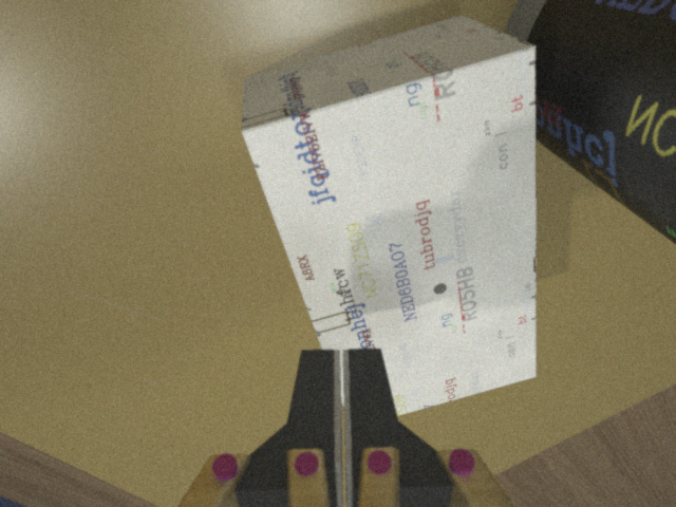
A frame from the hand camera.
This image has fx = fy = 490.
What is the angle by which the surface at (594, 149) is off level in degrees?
90
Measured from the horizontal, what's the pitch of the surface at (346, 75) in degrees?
90
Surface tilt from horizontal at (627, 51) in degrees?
90
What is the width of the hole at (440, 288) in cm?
0.4
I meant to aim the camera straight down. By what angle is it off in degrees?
35
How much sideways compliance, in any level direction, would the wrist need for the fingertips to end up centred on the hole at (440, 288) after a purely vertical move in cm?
3.3
